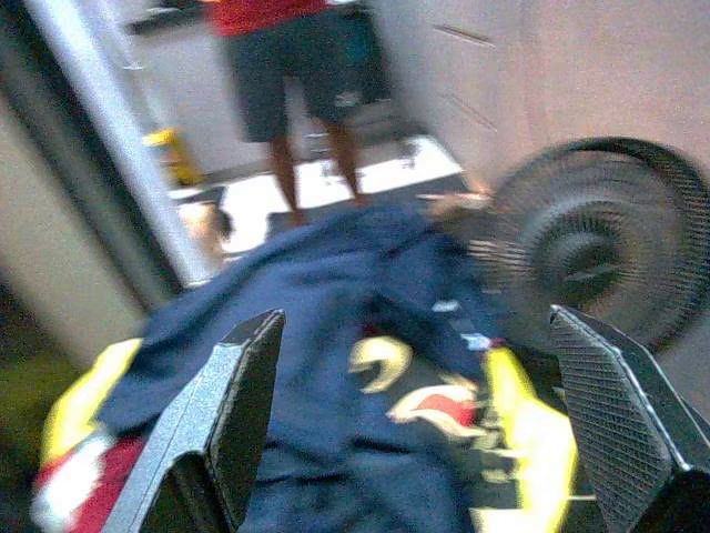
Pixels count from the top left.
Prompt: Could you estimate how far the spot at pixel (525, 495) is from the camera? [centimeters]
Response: 24.6 centimeters.

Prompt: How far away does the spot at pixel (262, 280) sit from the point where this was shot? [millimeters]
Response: 316 millimeters.

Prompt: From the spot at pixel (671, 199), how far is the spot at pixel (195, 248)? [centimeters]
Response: 99.1 centimeters.

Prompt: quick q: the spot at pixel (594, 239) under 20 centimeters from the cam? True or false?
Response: False.

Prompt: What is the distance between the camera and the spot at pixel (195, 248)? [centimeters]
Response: 113.8 centimeters.

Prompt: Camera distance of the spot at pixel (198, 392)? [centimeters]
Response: 7.8 centimeters.

